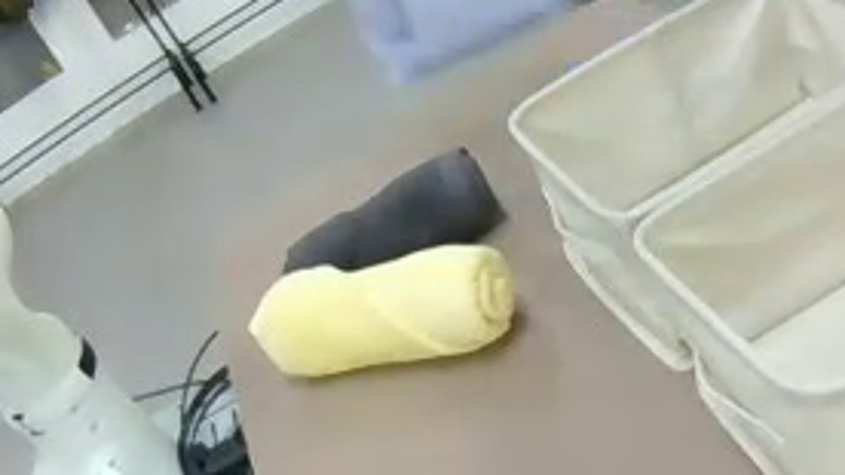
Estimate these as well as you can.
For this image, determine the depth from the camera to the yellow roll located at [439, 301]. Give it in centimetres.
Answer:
87.0cm
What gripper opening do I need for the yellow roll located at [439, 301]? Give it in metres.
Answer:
0.081m
